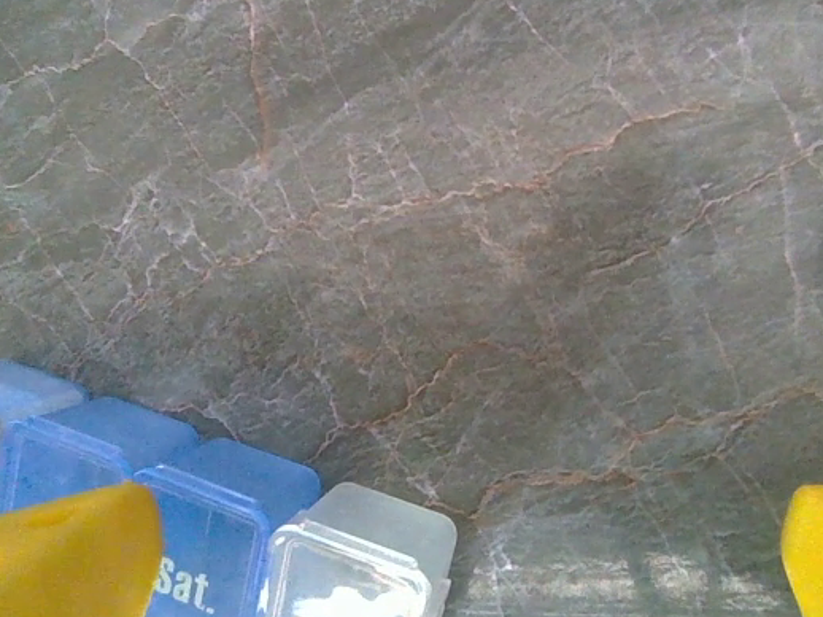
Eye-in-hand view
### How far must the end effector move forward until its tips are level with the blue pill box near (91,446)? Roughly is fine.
Looks like 2 centimetres.

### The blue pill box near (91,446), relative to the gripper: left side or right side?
It's left for the blue pill box near (91,446).

